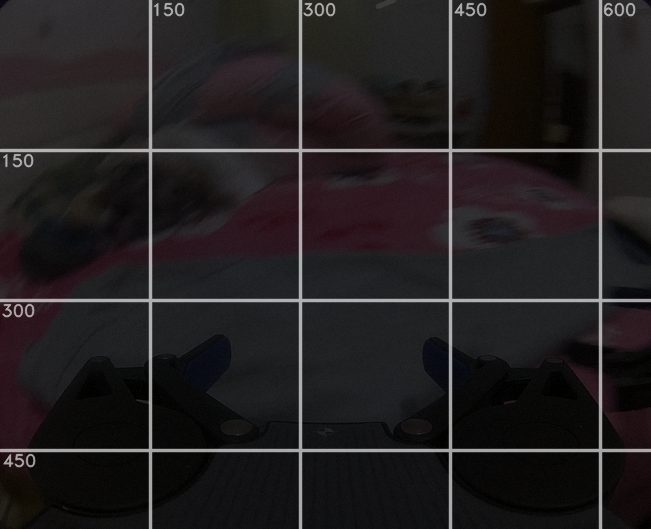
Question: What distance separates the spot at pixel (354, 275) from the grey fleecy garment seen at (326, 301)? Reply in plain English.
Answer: The actual distance between the spot at pixel (354, 275) and the grey fleecy garment seen at (326, 301) is close to 0.054 meters.

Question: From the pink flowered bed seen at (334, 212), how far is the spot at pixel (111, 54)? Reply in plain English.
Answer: The distance separating the pink flowered bed seen at (334, 212) and the spot at pixel (111, 54) is roughly 1.213 meters.

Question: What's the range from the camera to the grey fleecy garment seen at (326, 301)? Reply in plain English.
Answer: From where the picture was taken, the grey fleecy garment seen at (326, 301) is about 0.294 meters away.

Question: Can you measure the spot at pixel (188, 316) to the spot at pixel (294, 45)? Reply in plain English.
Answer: The Euclidean distance from the spot at pixel (188, 316) to the spot at pixel (294, 45) measures 2.153 meters.

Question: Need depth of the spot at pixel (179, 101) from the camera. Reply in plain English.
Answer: Measured from the camera, the spot at pixel (179, 101) is 0.664 meters away.

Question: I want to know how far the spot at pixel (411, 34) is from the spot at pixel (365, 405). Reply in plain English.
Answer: Taking depth into account, the spot at pixel (411, 34) and the spot at pixel (365, 405) are 2.652 meters apart.

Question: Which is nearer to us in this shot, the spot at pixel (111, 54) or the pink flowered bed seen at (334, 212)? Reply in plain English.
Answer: The spot at pixel (111, 54) and the pink flowered bed seen at (334, 212) differ in depth, and the closer of them is the pink flowered bed seen at (334, 212).

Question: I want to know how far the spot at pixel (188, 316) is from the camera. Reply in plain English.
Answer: The camera is separated from the spot at pixel (188, 316) by 0.259 meters.

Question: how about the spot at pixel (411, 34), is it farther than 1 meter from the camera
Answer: yes

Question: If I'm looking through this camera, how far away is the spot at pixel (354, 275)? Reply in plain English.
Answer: In camera coordinates, the spot at pixel (354, 275) has a depth of 0.330 meters.

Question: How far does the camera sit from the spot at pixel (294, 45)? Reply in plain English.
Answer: The depth of the spot at pixel (294, 45) is 1.708 meters.

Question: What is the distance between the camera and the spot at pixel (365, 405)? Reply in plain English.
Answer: The camera is separated from the spot at pixel (365, 405) by 0.171 meters.

